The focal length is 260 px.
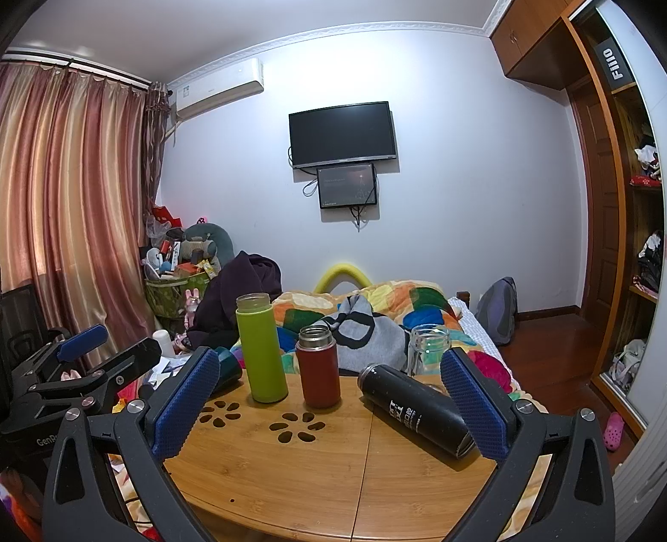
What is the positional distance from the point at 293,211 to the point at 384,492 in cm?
188.5

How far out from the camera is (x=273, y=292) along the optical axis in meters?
1.21

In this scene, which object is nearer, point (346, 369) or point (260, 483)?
point (260, 483)

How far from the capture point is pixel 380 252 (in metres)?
1.89

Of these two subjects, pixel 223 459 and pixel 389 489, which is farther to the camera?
pixel 223 459

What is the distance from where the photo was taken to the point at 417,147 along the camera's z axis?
1676 millimetres

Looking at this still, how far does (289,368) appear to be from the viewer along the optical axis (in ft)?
2.27

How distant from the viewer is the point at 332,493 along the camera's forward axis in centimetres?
21.0

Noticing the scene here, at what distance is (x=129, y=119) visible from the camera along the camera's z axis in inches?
59.37

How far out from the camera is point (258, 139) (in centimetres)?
184.7

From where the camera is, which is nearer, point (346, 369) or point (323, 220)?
point (346, 369)

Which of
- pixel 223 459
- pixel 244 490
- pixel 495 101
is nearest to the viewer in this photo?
pixel 244 490

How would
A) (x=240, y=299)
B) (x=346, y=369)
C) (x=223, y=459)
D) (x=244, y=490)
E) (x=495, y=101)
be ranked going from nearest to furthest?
(x=244, y=490)
(x=223, y=459)
(x=240, y=299)
(x=346, y=369)
(x=495, y=101)

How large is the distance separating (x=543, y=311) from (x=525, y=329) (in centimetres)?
32.1

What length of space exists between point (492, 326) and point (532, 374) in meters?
0.48

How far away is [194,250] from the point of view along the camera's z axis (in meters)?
1.84

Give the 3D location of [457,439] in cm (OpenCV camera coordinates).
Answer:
(13.8, 18.3, 22.3)

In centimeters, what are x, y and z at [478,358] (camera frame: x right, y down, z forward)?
(36.8, 21.9, 57.0)

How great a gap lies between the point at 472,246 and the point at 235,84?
2.24 meters

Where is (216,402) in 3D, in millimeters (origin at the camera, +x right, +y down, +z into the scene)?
(-206, 233, 393)

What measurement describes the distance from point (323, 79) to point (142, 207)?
1871 millimetres

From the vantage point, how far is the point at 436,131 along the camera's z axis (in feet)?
5.32

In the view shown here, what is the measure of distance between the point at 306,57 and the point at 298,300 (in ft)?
6.39
